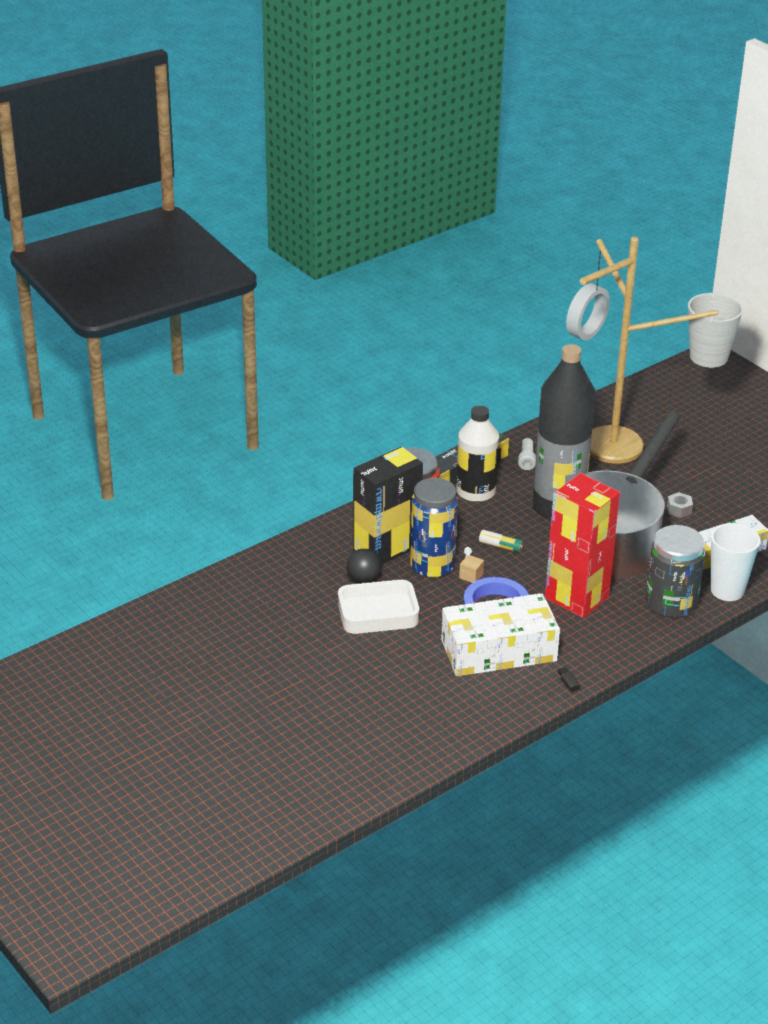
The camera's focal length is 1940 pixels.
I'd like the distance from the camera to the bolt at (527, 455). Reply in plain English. Roughly 11.0 feet from the viewpoint.
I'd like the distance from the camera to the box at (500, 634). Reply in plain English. Roughly 9.5 feet from the viewpoint.
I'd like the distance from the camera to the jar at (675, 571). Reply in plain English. Roughly 9.8 feet from the viewpoint.
